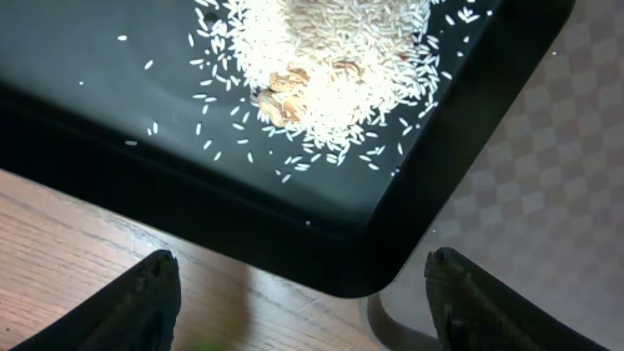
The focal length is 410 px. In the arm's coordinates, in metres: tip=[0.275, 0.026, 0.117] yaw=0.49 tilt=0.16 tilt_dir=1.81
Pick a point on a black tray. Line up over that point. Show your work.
Black tray: pixel (13, 39)
Where the gripper would land: (289, 121)
Offset right in the image ~ -0.137 m
Offset up in the image ~ 0.041 m
Image right, in the arm's axes = (cos(yaw), sin(yaw)) = (cos(0.49), sin(0.49)) = (0.882, 0.471)
Image up, in the arm's axes = (-sin(yaw), cos(yaw)) = (-0.471, 0.882)
Move = offset right * image right + offset up * image up = -0.137 * (0.882, 0.471) + 0.041 * (-0.471, 0.882) = (-0.140, -0.028) m
New position = tip + move = (0.275, 0.026) + (-0.140, -0.028) = (0.135, -0.002) m
Distance to move = sqrt((-0.140)**2 + (-0.028)**2) = 0.143 m
Lined up before the move (within 0.02 m)? 0.143 >= 0.02, so no
